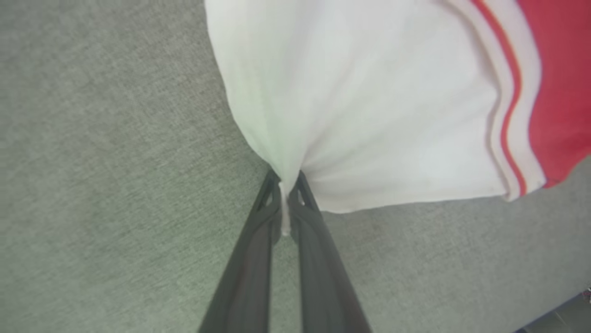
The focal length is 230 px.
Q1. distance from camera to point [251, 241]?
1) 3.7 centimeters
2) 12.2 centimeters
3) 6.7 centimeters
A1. 3)

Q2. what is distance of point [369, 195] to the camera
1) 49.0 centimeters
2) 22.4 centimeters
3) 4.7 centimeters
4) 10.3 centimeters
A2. 4)

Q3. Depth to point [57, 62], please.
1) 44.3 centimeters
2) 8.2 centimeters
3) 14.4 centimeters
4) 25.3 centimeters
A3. 2)

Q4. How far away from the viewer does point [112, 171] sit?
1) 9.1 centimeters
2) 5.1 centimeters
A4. 1)

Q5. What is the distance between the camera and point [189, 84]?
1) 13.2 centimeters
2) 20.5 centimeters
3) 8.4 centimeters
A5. 3)

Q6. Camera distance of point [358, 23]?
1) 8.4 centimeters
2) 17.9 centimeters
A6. 1)

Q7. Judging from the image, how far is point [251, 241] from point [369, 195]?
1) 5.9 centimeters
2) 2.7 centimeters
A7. 1)

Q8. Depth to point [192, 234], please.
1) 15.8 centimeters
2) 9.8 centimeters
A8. 2)

